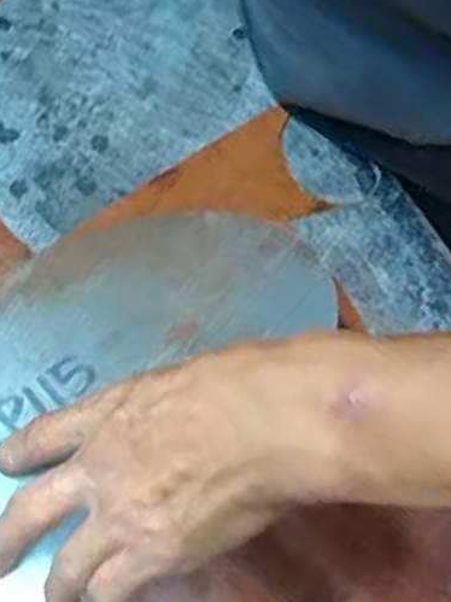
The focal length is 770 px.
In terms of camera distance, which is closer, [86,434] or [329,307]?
[86,434]

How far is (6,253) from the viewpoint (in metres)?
0.39

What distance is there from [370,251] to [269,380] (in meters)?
0.19

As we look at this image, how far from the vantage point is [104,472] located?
0.932 ft

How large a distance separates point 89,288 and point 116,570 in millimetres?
155

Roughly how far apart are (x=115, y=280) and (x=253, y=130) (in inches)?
4.67

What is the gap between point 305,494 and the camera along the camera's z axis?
255mm

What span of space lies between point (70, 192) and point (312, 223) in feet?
0.43

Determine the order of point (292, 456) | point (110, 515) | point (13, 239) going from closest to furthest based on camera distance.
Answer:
point (292, 456), point (110, 515), point (13, 239)

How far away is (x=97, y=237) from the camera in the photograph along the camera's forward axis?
40.2 centimetres

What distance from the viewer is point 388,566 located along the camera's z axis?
365mm

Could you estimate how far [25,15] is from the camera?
44.6 cm

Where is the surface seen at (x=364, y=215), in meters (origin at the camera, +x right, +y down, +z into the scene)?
(0.074, -0.046, 0.433)

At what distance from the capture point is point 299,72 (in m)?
0.37

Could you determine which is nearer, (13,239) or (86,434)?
(86,434)

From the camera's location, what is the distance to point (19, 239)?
39.6 cm

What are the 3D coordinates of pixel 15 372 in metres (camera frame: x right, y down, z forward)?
(-0.104, 0.035, 0.369)

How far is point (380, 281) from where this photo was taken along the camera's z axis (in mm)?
422

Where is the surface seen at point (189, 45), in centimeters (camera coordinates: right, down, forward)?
(-2.2, -14.9, 45.5)

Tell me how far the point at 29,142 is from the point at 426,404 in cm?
27.4

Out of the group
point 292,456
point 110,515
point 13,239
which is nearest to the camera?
point 292,456

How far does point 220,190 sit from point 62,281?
0.10 m
